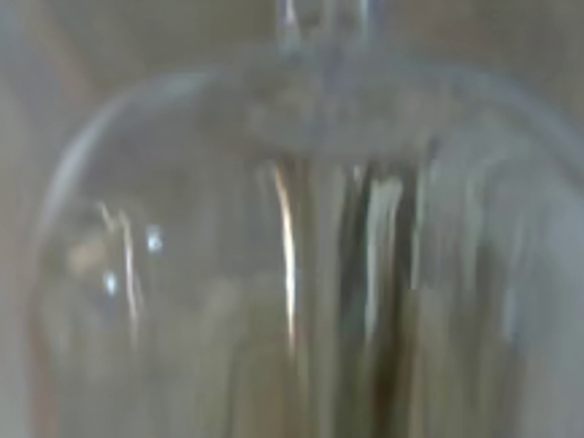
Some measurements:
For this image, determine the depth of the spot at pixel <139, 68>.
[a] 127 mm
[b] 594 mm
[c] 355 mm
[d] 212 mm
[d] 212 mm
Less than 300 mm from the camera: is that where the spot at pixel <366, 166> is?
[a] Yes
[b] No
[a] Yes
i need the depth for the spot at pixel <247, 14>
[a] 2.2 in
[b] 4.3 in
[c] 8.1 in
[c] 8.1 in
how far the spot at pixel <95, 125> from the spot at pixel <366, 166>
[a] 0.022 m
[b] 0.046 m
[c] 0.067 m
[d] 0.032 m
[c] 0.067 m
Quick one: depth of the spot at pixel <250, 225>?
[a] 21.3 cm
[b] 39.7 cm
[a] 21.3 cm
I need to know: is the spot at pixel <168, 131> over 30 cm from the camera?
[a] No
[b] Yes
[a] No
